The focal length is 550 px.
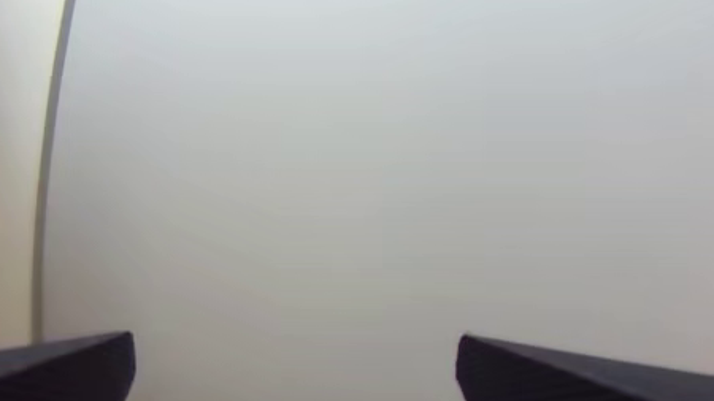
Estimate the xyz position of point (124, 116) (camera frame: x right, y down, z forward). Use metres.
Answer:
(-0.350, -0.130, 0.772)

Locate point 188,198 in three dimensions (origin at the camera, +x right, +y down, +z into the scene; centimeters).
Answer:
(-23.8, -0.3, 74.7)

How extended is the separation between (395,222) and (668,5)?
0.507 m

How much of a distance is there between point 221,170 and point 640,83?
592 millimetres

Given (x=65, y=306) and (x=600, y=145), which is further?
(x=65, y=306)

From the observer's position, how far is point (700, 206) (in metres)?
0.644

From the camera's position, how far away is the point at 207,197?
743 mm

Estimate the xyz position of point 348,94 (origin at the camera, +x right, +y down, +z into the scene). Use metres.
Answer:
(-0.010, -0.141, 0.719)

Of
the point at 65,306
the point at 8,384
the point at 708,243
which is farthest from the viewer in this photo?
the point at 65,306

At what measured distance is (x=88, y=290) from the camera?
0.769m

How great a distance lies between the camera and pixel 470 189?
2.263 feet

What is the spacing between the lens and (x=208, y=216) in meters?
0.741

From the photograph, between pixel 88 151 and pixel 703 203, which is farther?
pixel 88 151

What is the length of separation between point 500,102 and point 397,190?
0.586ft

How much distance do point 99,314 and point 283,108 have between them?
0.424 meters

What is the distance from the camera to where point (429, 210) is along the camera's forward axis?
2.284 ft

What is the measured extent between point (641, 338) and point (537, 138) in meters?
0.303

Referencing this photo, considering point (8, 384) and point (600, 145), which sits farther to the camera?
point (600, 145)

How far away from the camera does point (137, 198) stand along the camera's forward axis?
76.1cm

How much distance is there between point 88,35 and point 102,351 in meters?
0.864

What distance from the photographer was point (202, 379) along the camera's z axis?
0.728 m

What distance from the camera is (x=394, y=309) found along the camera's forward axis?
69.6cm

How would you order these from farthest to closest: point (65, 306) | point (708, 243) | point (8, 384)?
point (65, 306), point (708, 243), point (8, 384)
